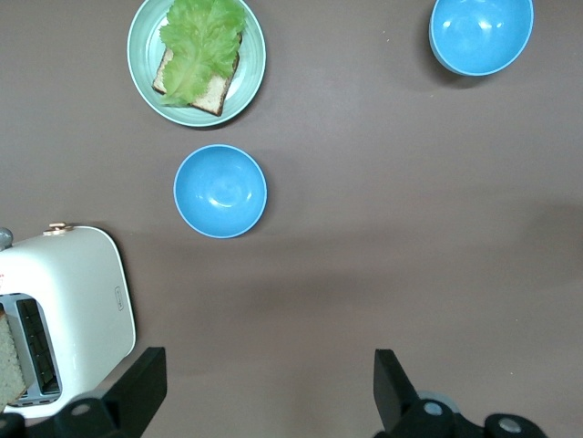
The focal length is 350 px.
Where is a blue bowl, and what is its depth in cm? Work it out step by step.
Pixel: (219, 182)
Edges: (220, 144), (220, 237)
Span in the image = 237 − 144 = 93 px
Real span ≈ 13.6 cm
Depth = focal length × real span ÷ span in the image = 350 × 13.6 ÷ 93 = 51.2 cm
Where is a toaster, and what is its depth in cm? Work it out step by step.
Pixel: (66, 303)
Edges: (8, 322), (132, 316)
Span in the image = √((132 − 8)² + (322 − 316)²) = 124 px
Real span ≈ 16.6 cm
Depth = focal length × real span ÷ span in the image = 350 × 16.6 ÷ 124 = 46.9 cm
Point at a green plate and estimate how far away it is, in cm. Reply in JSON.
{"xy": [147, 47], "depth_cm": 51.7}
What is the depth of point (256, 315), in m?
0.597
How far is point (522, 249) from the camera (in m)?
0.571
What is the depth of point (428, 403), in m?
0.106
